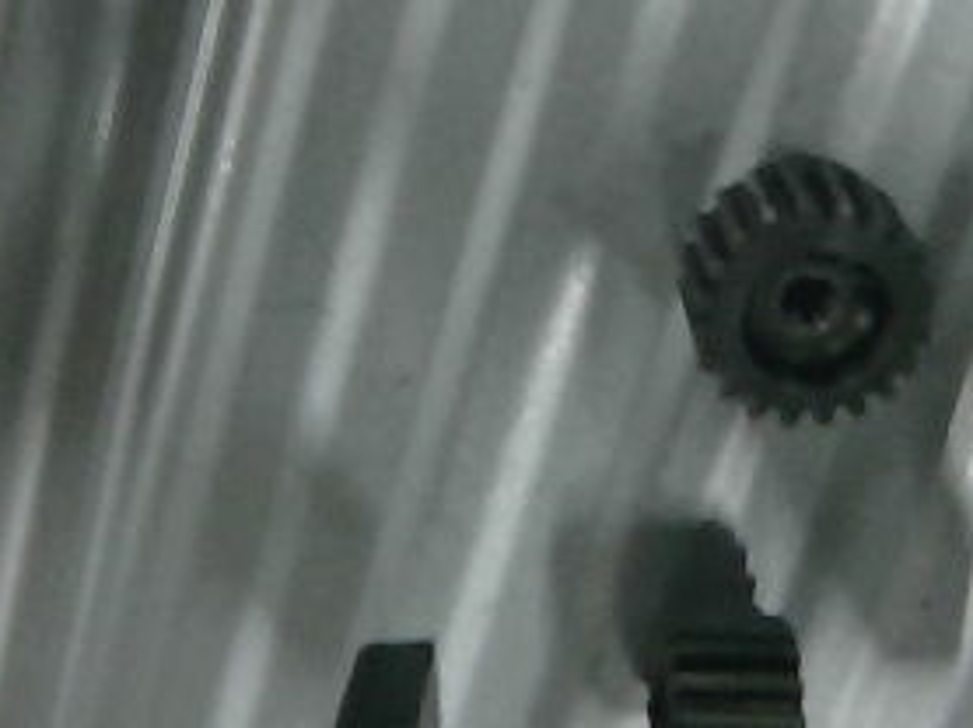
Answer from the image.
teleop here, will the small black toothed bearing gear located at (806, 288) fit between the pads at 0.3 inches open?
No.
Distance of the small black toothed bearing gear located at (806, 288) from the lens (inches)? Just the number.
5.6
